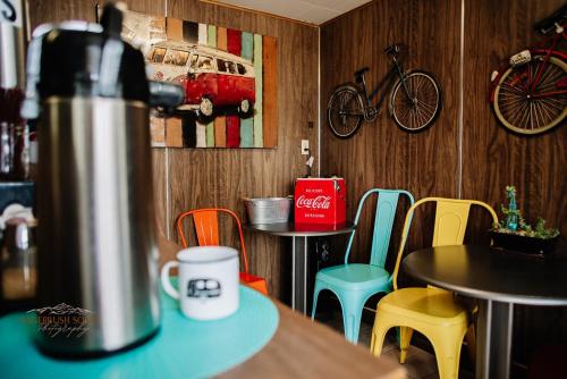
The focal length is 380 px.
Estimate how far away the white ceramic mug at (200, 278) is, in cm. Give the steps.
Endpoints: (160, 282), (240, 282)
Actual span ≈ 13.4 cm
Span in pixels = 240 - 160 = 80 px
Distance = focal length × actual span / span in pixels = 380 × 13.4 / 80 = 63.6 cm
